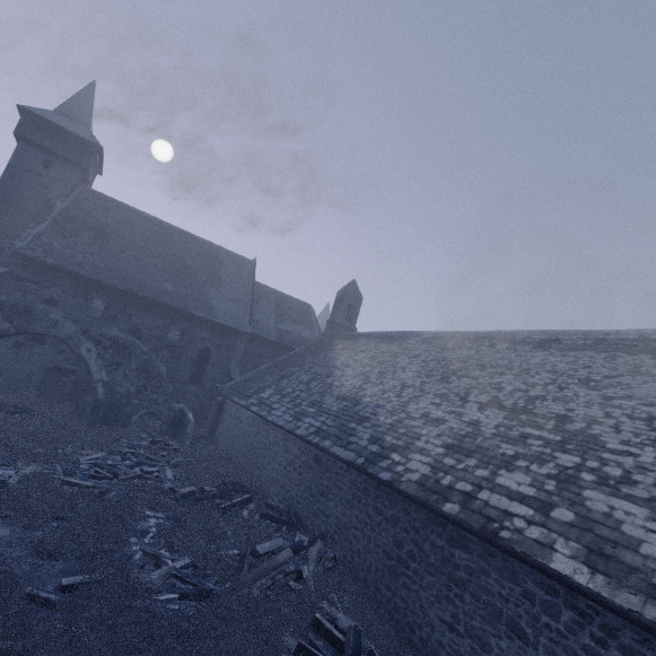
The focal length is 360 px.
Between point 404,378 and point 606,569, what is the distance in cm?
920

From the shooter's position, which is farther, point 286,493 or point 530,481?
point 286,493

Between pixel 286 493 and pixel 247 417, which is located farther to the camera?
pixel 247 417

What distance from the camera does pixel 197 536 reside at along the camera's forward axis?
8.78 meters

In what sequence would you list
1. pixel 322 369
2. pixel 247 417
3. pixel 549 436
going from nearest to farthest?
pixel 549 436 < pixel 247 417 < pixel 322 369

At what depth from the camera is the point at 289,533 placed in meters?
10.6

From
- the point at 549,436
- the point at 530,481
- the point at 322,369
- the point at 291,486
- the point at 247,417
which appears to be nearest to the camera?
the point at 530,481

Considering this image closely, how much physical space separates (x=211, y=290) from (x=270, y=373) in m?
7.59

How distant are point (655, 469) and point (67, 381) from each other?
23.0 metres

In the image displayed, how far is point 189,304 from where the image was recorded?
23396mm

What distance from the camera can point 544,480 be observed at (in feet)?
23.5

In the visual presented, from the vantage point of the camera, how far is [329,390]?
16.1 m

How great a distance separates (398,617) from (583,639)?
146 inches

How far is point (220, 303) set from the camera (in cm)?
2513

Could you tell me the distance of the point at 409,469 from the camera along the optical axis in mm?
9022

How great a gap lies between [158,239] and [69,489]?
19.7 metres

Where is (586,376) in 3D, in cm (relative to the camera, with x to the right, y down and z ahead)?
(734, 140, 1024)

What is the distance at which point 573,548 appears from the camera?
5723mm

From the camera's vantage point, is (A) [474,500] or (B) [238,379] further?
(B) [238,379]

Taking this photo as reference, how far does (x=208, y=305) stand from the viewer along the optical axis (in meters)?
24.3

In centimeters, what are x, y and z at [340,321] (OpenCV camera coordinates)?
(87, -44, 2555)

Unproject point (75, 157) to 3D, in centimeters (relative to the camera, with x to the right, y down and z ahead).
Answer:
(-1560, -1048, 2237)

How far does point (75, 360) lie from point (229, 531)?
1460cm
